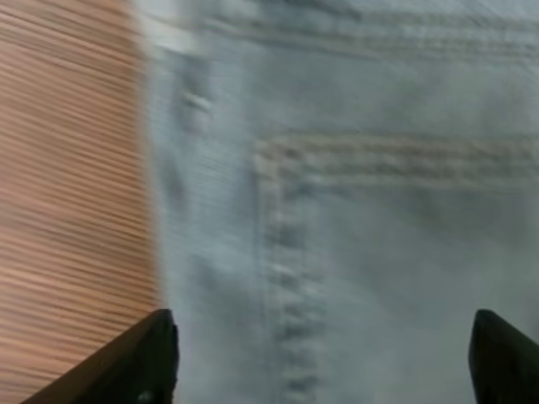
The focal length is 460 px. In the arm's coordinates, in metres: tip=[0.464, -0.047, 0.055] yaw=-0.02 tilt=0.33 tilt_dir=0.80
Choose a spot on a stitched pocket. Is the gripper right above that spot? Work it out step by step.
Stitched pocket: at (426, 230)
Where the gripper would land: (280, 227)
Offset right in the image ≈ 0.055 m
Offset up in the image ≈ -0.006 m
Image right, in the arm's axes = (cos(yaw), sin(yaw)) = (cos(-0.02), sin(-0.02)) = (1.000, -0.020)
Image up, in the arm's axes = (-sin(yaw), cos(yaw)) = (0.020, 1.000)
Move = offset right * image right + offset up * image up = 0.055 * (1.000, -0.020) + (-0.006) * (0.020, 1.000) = (0.055, -0.007) m
Goal = tip + move = (0.464, -0.047) + (0.055, -0.007) = (0.519, -0.054) m
Distance to move = sqrt(0.055^2 + (-0.007)^2) = 0.055 m
Lined up (within 0.02 m)? 0.055 >= 0.02, so no
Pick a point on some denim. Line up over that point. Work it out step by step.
Denim: at (463, 124)
Where the gripper would land: (280, 227)
Offset right in the image ≈ 0.066 m
Offset up in the image ≈ 0.034 m
Image right, in the arm's axes = (cos(yaw), sin(yaw)) = (cos(-0.02), sin(-0.02)) = (1.000, -0.020)
Image up, in the arm's axes = (-sin(yaw), cos(yaw)) = (0.020, 1.000)
Move = offset right * image right + offset up * image up = 0.066 * (1.000, -0.020) + 0.034 * (0.020, 1.000) = (0.067, 0.033) m
Goal = tip + move = (0.464, -0.047) + (0.067, 0.033) = (0.531, -0.014) m
Distance to move = sqrt(0.067^2 + 0.033^2) = 0.075 m
Lined up to begin with (within 0.02 m)? 0.075 >= 0.02, so no
